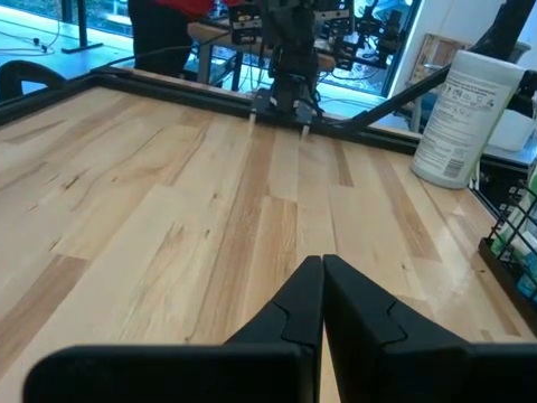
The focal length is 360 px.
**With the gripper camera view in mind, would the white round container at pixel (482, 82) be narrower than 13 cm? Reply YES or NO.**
YES

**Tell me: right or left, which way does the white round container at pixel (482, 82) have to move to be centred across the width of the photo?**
Left

